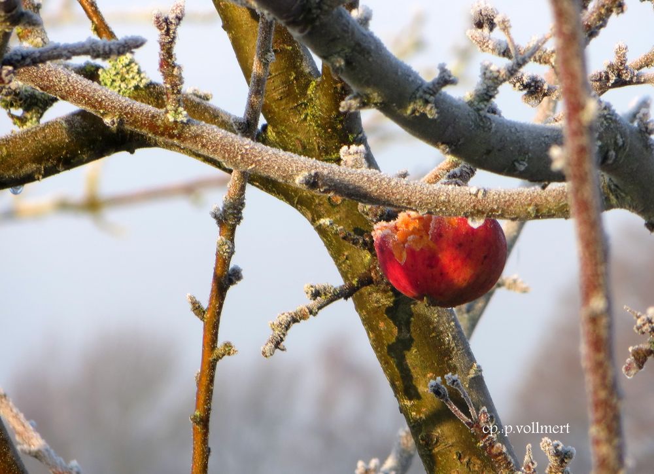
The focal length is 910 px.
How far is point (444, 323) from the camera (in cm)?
50.2
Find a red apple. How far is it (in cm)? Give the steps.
Position in the image: (440, 256)
Edge pixels: (375, 249), (503, 264)
Apparent size = sqrt((503 - 375)^2 + (264 - 249)^2) = 129 px
True size ≈ 6.7 cm
Depth = focal length * true size / apparent size = 910 * 6.7 / 129 = 47.3 cm
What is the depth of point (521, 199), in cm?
37.5
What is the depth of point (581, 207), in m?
0.258
